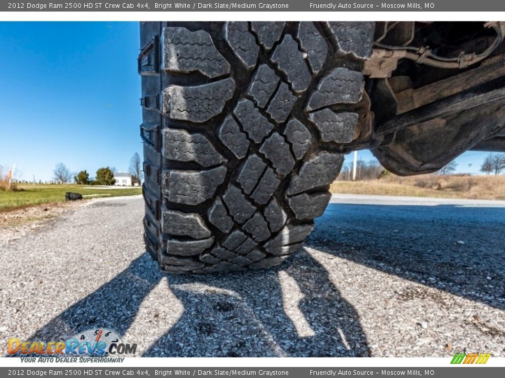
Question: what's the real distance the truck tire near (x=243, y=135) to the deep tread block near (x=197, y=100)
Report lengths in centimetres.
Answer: Approximately 6.9cm.

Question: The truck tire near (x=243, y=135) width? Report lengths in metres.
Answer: Approximately 0.270m.

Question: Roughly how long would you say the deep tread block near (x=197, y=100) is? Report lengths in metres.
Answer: Approximately 0.085m.

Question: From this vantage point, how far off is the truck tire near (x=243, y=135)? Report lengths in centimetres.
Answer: Approximately 37.2cm.

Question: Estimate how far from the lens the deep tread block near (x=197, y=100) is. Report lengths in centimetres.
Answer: Approximately 35.6cm.

